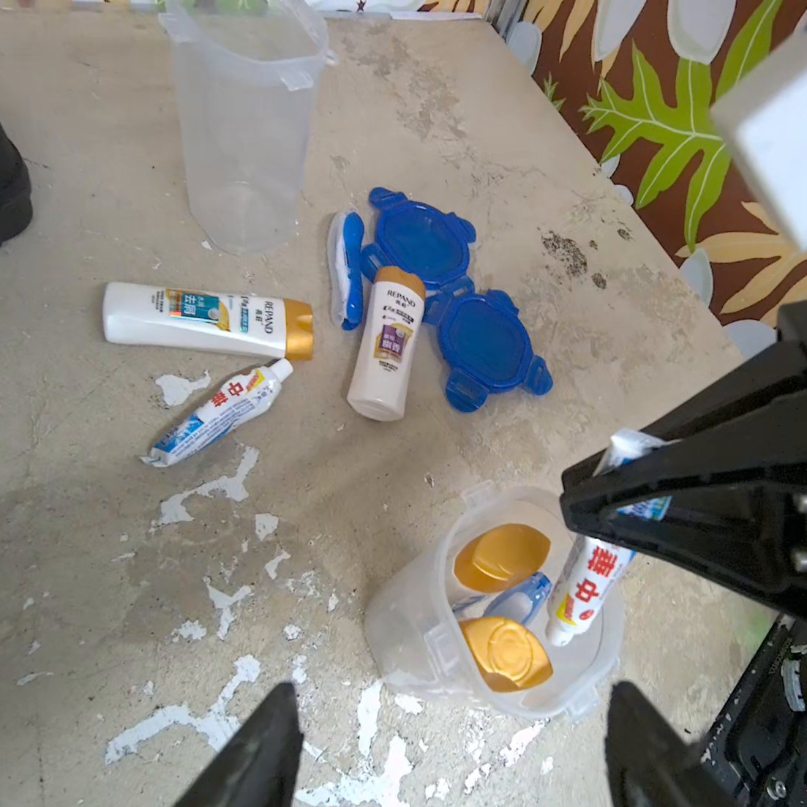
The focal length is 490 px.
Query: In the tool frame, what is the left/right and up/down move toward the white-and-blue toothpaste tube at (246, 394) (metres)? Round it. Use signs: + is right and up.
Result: (-0.13, -0.03)
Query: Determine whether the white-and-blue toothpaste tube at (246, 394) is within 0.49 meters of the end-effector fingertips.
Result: Yes.
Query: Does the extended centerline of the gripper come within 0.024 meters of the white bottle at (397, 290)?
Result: No.
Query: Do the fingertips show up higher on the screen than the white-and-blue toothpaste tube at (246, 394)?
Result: No.
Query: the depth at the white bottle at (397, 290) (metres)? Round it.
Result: 0.37
